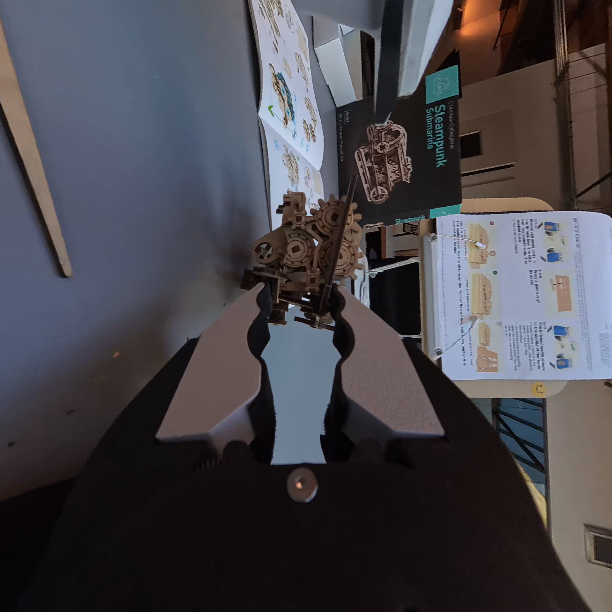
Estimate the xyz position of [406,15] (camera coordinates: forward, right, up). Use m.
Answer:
(0.086, 0.033, 0.097)

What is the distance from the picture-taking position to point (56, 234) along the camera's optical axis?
0.080m

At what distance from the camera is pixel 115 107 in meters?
0.101

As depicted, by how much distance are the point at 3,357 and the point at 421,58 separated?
0.161 m

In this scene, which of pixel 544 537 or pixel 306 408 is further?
pixel 306 408

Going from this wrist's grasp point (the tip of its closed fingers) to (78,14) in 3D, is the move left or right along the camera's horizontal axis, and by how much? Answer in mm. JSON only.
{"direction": "left", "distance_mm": 78}

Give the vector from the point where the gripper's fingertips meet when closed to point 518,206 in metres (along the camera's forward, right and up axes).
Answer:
(0.292, 0.370, 0.159)

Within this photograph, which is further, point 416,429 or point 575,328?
point 575,328

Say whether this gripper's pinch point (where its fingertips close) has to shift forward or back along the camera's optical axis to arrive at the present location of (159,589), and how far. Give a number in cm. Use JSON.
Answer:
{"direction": "back", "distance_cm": 11.5}

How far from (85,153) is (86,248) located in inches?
1.32

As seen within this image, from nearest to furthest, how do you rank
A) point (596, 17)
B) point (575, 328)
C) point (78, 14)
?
point (78, 14) → point (575, 328) → point (596, 17)

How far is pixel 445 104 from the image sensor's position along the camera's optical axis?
352 mm

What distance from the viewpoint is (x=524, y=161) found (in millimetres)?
3838

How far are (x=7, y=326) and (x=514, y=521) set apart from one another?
0.426 ft

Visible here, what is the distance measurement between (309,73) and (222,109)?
0.213m

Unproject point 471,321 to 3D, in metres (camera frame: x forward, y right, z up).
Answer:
(0.432, 0.279, -0.027)

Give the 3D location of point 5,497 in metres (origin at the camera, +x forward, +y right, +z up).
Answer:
(0.070, -0.082, -0.052)

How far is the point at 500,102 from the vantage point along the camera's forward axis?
400.2cm

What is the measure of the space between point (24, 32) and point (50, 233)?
0.060 metres

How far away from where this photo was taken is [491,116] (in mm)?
4037

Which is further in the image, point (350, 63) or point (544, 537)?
point (350, 63)

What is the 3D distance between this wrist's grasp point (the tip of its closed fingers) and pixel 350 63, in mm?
538

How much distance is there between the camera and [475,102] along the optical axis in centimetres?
414.2

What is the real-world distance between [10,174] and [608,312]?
694 mm

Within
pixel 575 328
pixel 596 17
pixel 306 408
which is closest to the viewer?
pixel 306 408

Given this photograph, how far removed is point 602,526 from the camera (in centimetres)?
303.0

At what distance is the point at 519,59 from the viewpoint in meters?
4.306
